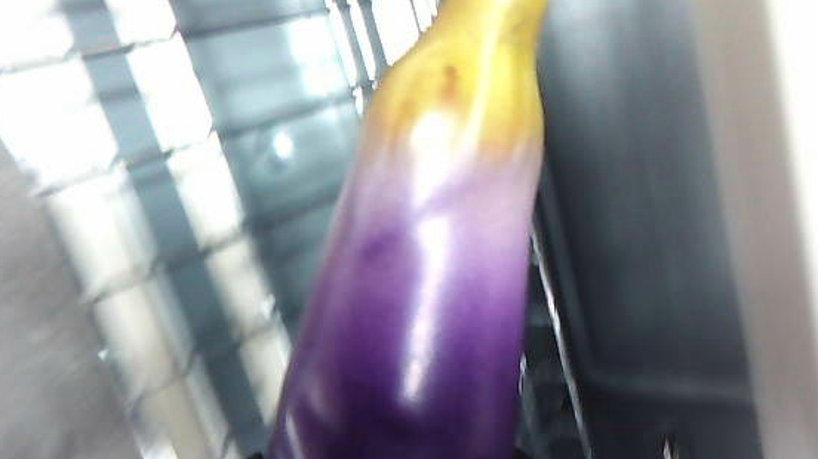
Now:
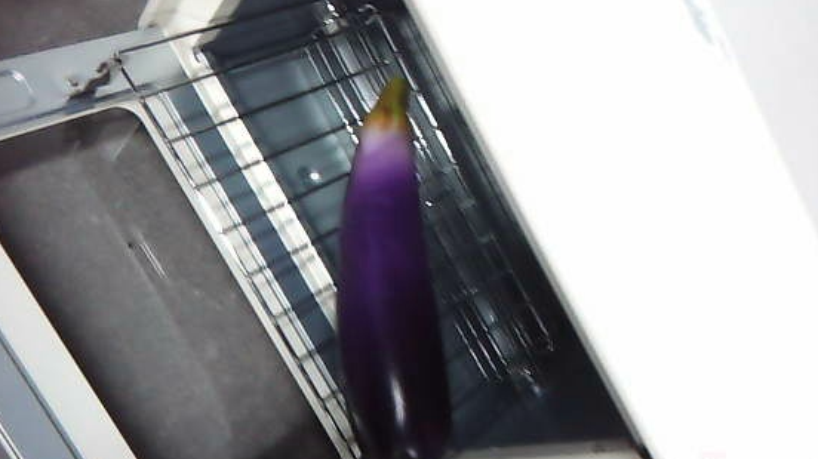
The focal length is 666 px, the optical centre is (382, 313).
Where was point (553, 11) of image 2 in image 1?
out of view
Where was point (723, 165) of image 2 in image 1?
out of view
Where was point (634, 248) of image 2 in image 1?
out of view
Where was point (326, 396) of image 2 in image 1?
out of view
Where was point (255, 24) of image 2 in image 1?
out of view
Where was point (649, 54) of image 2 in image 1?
out of view
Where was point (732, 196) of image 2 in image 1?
out of view
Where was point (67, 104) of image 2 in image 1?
out of view
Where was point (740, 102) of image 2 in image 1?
out of view
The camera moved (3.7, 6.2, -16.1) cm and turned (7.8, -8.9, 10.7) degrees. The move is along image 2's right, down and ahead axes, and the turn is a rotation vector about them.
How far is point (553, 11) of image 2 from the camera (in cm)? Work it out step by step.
Same point in image 1: out of view, so can't triangulate
Depth by eye: about 26.3 cm
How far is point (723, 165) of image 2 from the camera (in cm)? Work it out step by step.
Same point in image 1: out of view, so can't triangulate
Depth by eye: about 31.9 cm
